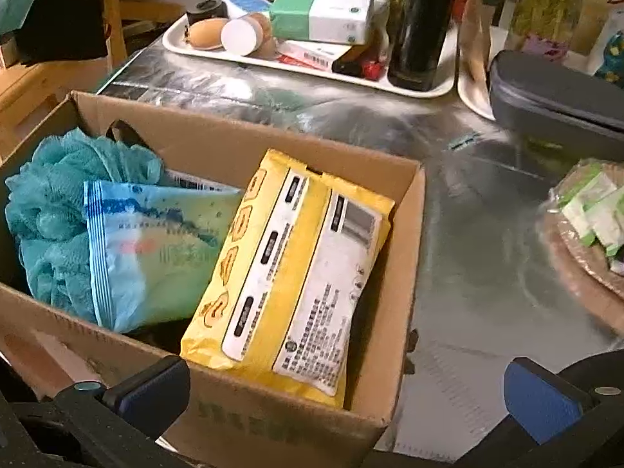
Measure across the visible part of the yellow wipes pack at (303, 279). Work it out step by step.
True size ≈ 7.7 cm
Edge pixels: (220, 252), (358, 297)
Size in pixels = √((358 - 220)² + (297 - 252)²) = 145 px
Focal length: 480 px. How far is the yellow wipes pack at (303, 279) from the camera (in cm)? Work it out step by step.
Distance = focal length · true size / size in pixels = 480 · 7.7 / 145 = 25.5 cm
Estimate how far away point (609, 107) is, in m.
0.52
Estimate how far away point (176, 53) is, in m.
0.63
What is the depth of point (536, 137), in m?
0.55
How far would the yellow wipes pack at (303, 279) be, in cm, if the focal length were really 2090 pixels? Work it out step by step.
Distance = focal length · true size / size in pixels = 2090 · 7.7 / 145 = 111.0 cm
